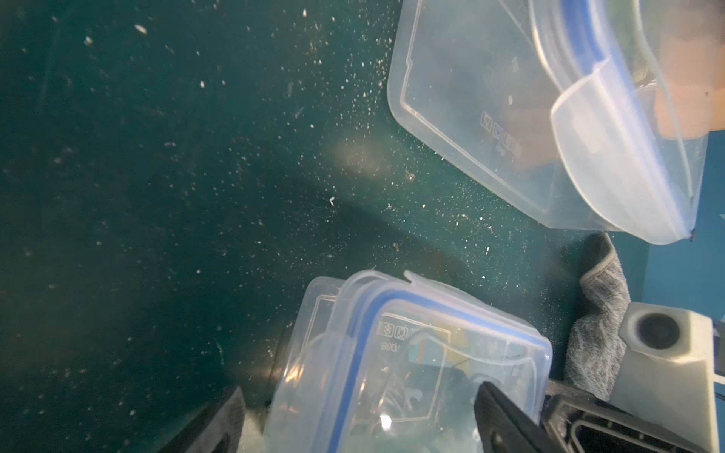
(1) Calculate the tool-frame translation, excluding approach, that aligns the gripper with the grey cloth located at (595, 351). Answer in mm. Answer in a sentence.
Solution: The sideways and vertical offset from the gripper's axis to the grey cloth located at (595, 351) is 254 mm to the right and 128 mm down.
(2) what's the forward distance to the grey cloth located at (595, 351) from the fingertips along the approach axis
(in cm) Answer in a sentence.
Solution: For the fingertips to be even with the grey cloth located at (595, 351), the arm must advance 13.2 cm.
